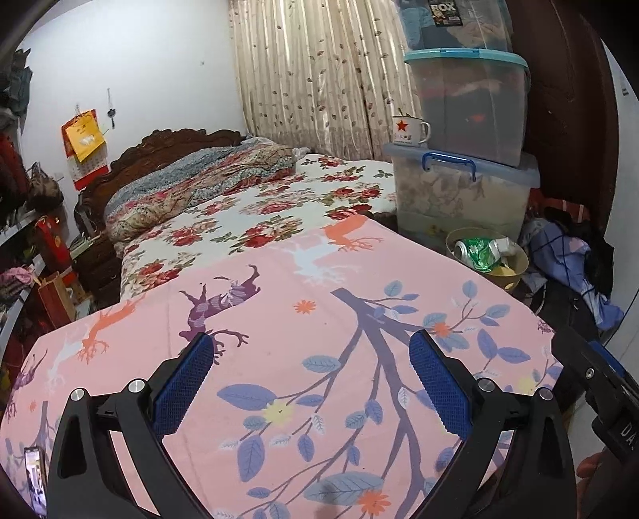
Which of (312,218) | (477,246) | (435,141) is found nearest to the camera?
(477,246)

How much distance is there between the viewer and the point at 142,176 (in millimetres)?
1698

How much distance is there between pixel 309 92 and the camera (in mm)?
1435

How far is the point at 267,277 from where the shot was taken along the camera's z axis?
0.466 metres

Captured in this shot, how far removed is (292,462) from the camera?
18.0 centimetres

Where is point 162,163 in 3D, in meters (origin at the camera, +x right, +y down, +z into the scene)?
(-1.386, -0.963, 1.789)

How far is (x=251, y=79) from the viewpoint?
179.7 centimetres

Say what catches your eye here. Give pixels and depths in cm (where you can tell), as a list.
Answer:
- crushed green can (481, 254): 42.9 cm
- yellowish round bin (515, 267)
- silvery crushed can (505, 246): 42.4 cm
- floral sheet (280, 208): 102.7 cm
- white star mug (409, 130): 57.1 cm
- pink leaf-print cloth (300, 319): 35.3 cm

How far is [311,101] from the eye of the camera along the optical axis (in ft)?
4.849

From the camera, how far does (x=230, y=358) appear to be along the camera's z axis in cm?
30.0

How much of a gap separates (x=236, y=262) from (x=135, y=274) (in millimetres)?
486

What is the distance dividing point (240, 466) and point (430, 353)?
0.218 metres

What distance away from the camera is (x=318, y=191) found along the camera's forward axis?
45.67 inches

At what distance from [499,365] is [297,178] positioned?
1.475m

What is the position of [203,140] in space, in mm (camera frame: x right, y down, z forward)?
(-1074, -1241, 1984)

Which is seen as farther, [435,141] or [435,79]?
[435,141]

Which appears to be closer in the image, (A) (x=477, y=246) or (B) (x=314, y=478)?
(B) (x=314, y=478)

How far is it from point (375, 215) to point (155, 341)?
2.348ft
